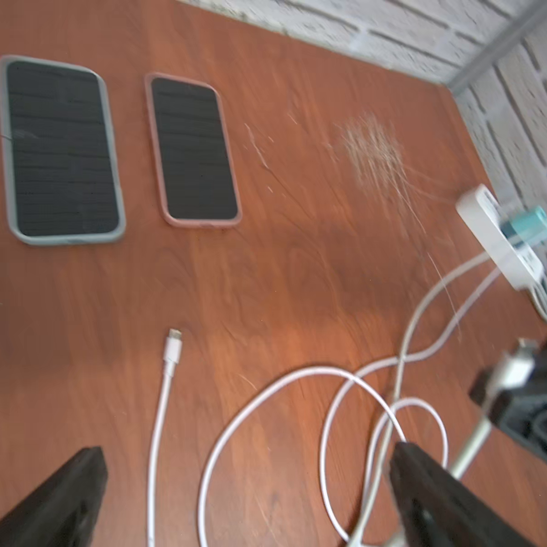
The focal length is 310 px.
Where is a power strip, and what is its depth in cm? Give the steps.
Location: (517, 260)
Edges: (467, 193), (534, 284)
Size in pixels = √((534 − 467)² + (284 − 193)²) = 113 px
True size ≈ 17.1 cm
Depth = focal length × true size / size in pixels = 310 × 17.1 / 113 = 46.9 cm
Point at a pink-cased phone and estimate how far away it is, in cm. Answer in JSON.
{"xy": [186, 223], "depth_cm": 27.2}
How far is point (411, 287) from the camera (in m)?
0.38
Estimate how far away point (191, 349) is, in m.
0.24
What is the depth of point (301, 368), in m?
0.28
